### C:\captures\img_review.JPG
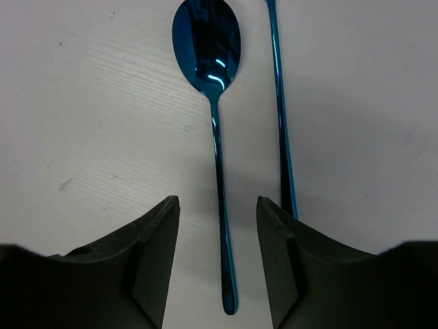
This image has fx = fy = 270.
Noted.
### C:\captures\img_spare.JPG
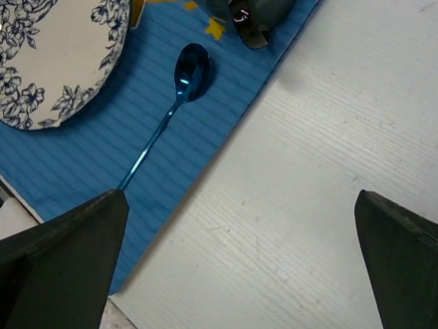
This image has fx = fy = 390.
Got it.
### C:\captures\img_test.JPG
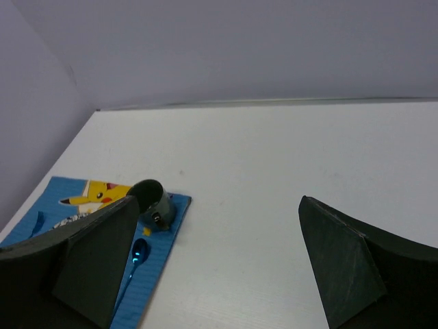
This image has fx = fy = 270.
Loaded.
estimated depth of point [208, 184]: 65.2 cm
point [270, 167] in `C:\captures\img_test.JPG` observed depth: 63.4 cm
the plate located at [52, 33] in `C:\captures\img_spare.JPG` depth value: 43.5 cm
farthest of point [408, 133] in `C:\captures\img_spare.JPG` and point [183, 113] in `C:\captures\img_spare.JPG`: point [183, 113] in `C:\captures\img_spare.JPG`
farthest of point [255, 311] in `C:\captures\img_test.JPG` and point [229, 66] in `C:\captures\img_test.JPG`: point [229, 66] in `C:\captures\img_test.JPG`
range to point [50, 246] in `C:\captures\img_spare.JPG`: 9.5 cm
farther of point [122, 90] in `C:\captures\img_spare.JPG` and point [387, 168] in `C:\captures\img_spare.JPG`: point [122, 90] in `C:\captures\img_spare.JPG`
